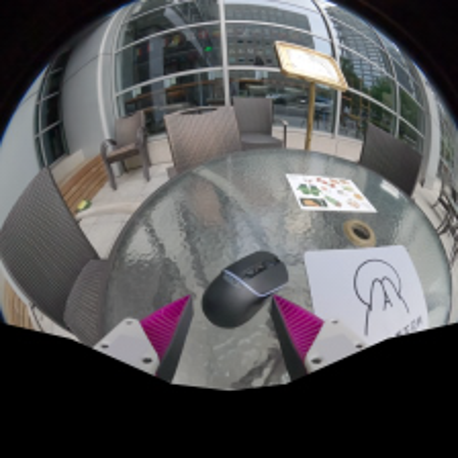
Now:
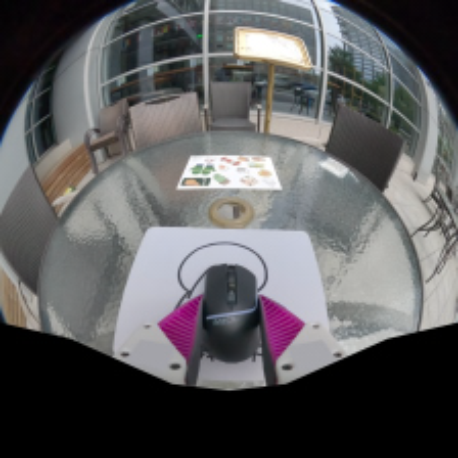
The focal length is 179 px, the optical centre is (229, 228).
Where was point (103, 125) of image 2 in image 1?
[120, 137]
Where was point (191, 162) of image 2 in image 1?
[292, 181]
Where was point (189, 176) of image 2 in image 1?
[303, 196]
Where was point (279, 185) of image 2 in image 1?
[372, 207]
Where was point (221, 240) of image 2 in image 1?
[369, 258]
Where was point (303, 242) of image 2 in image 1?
[404, 253]
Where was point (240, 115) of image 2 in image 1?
[264, 131]
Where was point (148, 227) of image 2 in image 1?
[301, 252]
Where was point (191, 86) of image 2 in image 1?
[210, 100]
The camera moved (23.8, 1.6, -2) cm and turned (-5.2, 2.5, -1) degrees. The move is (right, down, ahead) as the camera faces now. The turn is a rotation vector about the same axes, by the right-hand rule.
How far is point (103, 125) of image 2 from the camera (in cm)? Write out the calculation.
Same point in image 1: (120, 137)
Lens distortion: too large to triangulate
Estimated depth ≈ 185.6 cm
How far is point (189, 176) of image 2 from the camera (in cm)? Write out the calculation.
Same point in image 1: (303, 196)
Lens distortion: too large to triangulate
Estimated depth ≈ 38.5 cm
